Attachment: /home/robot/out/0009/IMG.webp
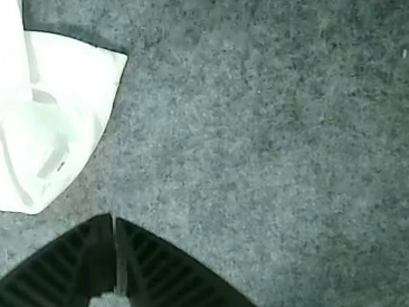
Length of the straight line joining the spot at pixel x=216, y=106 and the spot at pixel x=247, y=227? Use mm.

58

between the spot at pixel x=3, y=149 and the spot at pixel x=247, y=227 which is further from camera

spot at pixel x=247, y=227

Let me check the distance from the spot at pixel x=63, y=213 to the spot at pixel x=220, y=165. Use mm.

74

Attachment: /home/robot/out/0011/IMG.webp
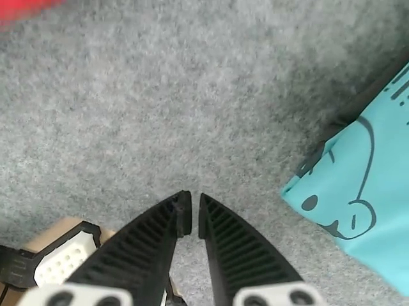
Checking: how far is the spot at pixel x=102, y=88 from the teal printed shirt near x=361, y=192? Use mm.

176

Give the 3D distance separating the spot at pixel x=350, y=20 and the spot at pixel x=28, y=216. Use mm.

269

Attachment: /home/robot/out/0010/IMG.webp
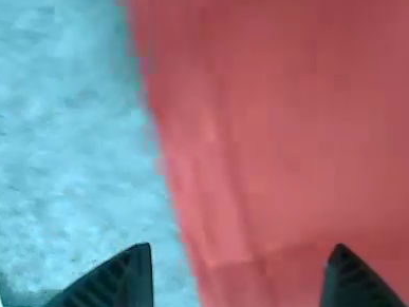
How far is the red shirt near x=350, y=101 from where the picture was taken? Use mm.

163

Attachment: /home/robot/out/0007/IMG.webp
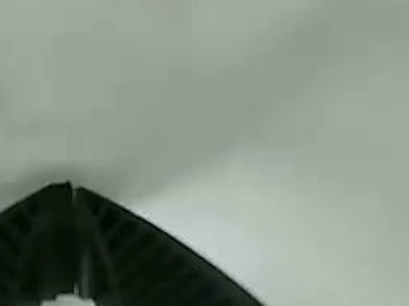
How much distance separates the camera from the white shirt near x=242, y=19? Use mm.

133

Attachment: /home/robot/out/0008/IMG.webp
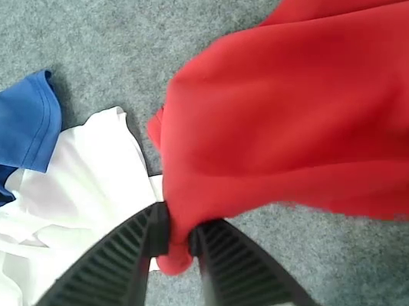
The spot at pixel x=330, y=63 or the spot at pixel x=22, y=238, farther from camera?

spot at pixel x=22, y=238

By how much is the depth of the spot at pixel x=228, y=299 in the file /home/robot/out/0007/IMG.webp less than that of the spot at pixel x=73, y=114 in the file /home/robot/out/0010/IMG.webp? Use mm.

42

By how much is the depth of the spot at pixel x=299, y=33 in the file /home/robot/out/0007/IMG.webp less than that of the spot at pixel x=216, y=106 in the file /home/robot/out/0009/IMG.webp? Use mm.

79

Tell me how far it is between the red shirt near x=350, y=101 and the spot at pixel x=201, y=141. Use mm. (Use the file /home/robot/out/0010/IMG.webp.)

51

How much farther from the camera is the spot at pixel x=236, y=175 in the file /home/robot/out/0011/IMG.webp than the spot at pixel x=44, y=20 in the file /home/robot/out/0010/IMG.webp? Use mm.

68

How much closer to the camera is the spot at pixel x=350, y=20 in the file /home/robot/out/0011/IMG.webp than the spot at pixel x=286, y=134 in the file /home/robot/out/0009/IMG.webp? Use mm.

49

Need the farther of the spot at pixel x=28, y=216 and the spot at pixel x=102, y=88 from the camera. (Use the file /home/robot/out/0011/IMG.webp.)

spot at pixel x=28, y=216

